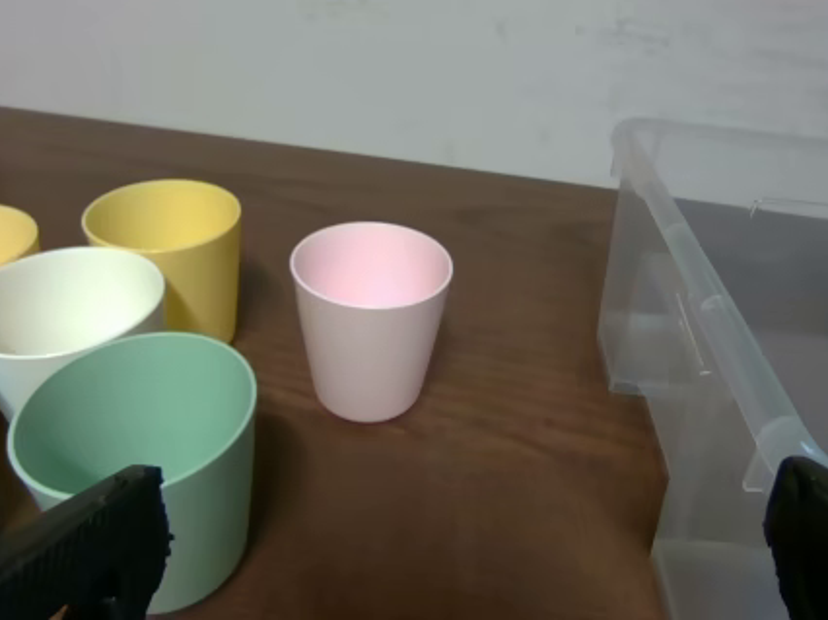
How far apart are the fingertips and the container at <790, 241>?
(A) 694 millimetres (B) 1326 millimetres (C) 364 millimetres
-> C
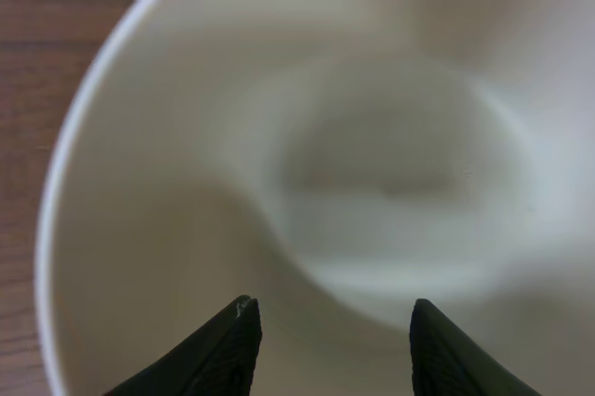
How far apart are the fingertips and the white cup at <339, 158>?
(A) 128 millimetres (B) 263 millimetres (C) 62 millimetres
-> C
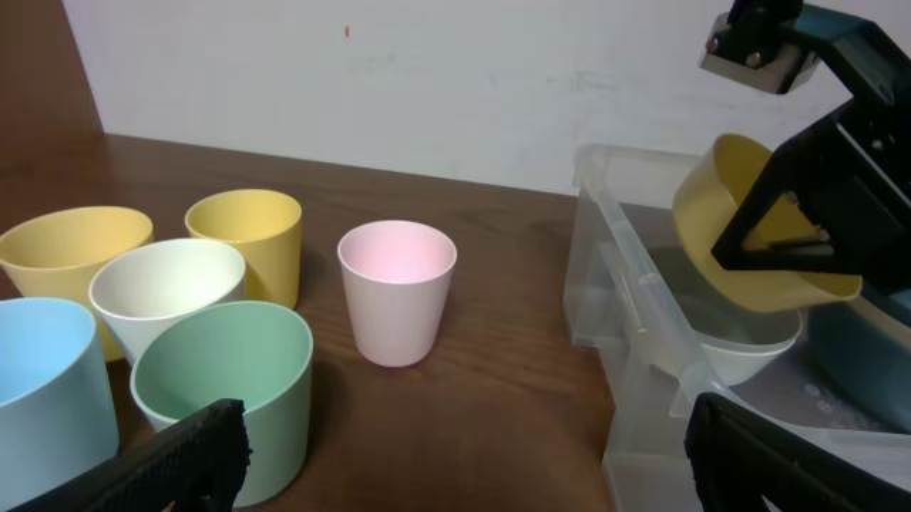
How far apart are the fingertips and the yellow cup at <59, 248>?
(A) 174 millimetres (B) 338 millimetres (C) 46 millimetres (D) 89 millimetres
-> B
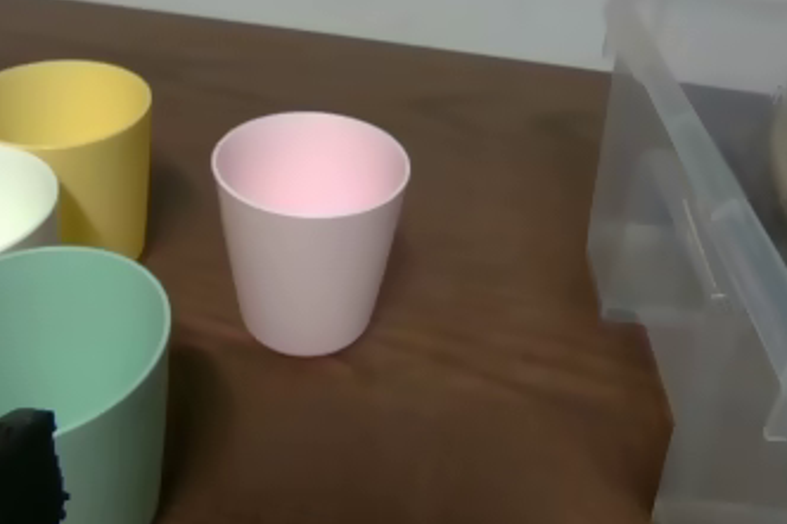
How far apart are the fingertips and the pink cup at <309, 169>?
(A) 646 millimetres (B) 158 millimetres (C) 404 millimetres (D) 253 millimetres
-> D
